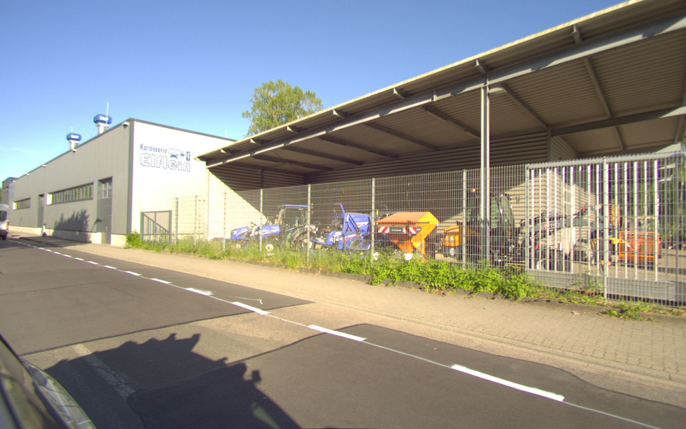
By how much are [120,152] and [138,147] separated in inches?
67.8

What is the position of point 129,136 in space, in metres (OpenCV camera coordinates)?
(-11.99, -4.30, 20.53)

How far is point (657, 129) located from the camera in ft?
53.9

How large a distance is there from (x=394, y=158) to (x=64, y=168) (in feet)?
96.5

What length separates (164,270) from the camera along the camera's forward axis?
1045cm

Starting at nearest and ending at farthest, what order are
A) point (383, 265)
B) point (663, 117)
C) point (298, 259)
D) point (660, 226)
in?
1. point (660, 226)
2. point (383, 265)
3. point (298, 259)
4. point (663, 117)

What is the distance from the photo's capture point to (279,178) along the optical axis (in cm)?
2328

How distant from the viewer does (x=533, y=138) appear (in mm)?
15203

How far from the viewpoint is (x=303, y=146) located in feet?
57.4

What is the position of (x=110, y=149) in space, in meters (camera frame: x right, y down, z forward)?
(-14.68, -3.99, 23.00)

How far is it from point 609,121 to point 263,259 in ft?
45.3

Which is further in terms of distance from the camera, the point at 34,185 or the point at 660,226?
the point at 34,185

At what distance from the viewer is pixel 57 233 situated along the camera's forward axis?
32538 mm

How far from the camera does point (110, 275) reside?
893cm

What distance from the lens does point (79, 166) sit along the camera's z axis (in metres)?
27.8

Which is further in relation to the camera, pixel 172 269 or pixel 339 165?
pixel 339 165

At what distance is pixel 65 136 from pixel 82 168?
9.88 meters

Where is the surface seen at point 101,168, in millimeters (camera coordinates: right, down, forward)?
(-15934, -2932, 24063)

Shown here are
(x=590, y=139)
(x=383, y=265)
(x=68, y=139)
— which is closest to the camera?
(x=383, y=265)

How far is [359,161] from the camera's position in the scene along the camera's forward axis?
21.4 metres

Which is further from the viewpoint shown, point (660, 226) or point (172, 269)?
point (172, 269)

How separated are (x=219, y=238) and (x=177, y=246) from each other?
2.27 metres

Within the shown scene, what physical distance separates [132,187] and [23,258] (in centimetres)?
787
